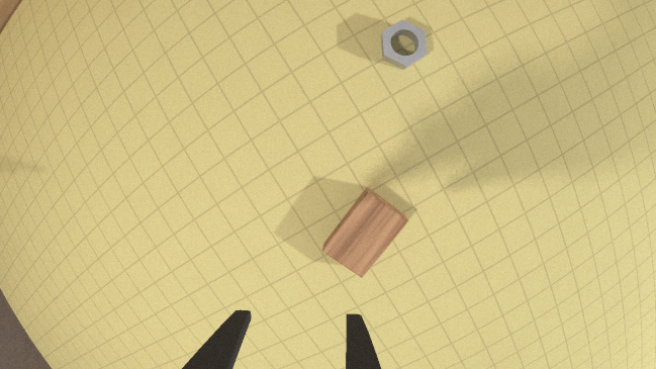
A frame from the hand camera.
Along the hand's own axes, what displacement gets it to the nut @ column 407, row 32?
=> Should be 6.8cm right, 15.3cm up and 12.7cm forward.
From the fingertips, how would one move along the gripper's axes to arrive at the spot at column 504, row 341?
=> 18.4cm right, 12.5cm down and 12.6cm forward in the hand's frame.
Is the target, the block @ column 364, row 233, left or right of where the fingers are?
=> The answer is right.
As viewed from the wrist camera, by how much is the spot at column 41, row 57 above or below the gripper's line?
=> About 18.8cm up.
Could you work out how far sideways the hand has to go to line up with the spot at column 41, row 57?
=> About 33.2cm left.
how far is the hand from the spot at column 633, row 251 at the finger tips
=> approx 36.0cm
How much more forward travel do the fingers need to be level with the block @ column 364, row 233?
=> Still 11.4cm.
